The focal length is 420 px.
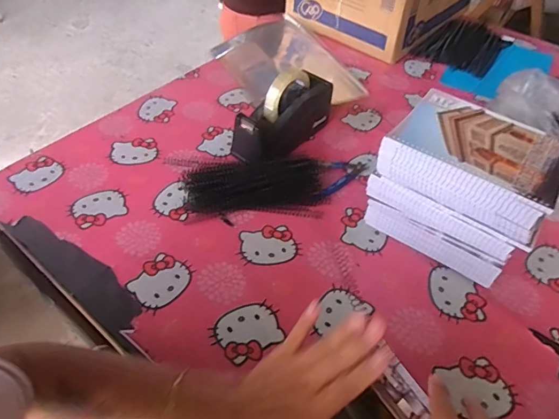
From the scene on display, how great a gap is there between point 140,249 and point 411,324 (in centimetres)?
39.3

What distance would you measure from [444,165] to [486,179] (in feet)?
0.16

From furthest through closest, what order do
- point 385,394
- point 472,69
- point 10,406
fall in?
point 472,69 > point 385,394 > point 10,406

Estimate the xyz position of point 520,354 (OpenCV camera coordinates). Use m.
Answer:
(0.305, 0.184, 0.534)

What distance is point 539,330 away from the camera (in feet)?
1.83

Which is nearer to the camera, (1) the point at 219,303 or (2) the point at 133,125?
(1) the point at 219,303

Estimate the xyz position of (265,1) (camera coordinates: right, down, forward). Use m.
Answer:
(-0.042, -0.619, 1.235)

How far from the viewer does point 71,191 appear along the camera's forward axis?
0.68m

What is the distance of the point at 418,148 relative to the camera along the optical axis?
0.52m

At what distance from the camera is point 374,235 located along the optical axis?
64.8 centimetres

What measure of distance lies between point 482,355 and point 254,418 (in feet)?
1.02

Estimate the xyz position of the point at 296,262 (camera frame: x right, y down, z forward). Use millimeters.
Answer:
(24, 77, 609)

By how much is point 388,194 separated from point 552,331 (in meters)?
0.28

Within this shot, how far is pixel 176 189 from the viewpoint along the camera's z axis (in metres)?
0.69

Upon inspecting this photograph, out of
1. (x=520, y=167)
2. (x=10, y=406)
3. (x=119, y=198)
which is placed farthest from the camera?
(x=119, y=198)

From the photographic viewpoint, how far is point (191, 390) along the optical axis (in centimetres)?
40.1

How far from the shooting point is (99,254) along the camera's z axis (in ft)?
1.97

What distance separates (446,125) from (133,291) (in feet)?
1.56

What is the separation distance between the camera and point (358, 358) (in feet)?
1.14

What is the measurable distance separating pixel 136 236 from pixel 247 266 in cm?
17.8

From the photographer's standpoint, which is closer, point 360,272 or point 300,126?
point 360,272

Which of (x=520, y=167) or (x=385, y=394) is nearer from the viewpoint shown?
(x=385, y=394)

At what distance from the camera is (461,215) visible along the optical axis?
1.746ft
